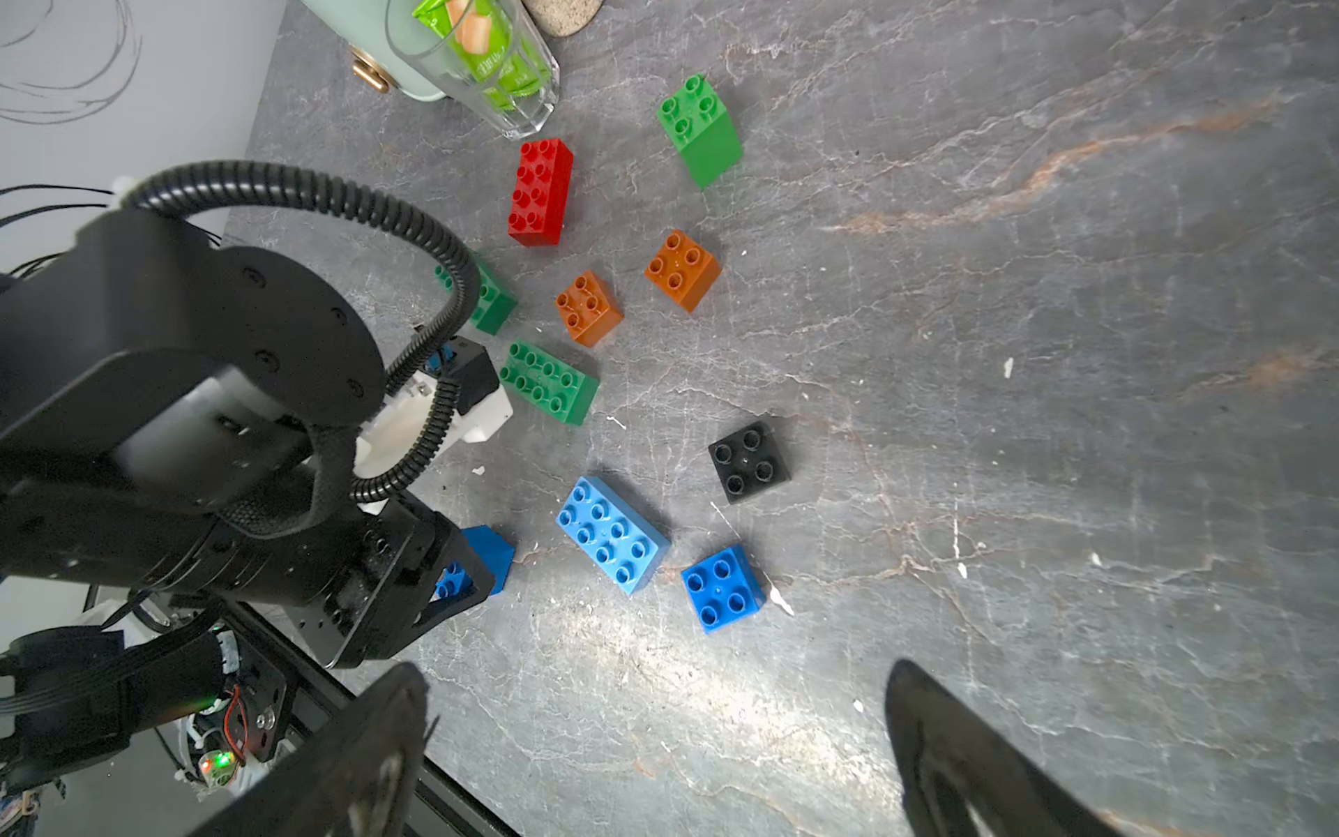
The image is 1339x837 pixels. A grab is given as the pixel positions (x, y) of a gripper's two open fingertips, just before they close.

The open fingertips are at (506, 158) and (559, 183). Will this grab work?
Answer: No

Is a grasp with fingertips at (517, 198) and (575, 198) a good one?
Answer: Yes

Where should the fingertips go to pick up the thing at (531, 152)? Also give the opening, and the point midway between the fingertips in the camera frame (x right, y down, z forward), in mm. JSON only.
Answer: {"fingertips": [[529, 260], [576, 139]], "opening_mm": 86, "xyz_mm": [-74, -144, 336]}

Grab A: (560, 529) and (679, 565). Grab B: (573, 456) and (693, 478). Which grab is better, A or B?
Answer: A

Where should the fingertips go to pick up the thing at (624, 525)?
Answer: [[593, 570], [642, 492]]

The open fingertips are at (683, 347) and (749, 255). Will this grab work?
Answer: No

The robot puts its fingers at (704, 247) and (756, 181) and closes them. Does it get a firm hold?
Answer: No

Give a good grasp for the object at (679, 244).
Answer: [[643, 295], [733, 253]]

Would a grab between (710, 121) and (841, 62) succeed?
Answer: No

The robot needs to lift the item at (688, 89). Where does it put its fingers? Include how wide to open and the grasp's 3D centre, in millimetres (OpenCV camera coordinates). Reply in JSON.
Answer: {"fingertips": [[669, 175], [743, 110]], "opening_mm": 53, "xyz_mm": [30, -154, 283]}

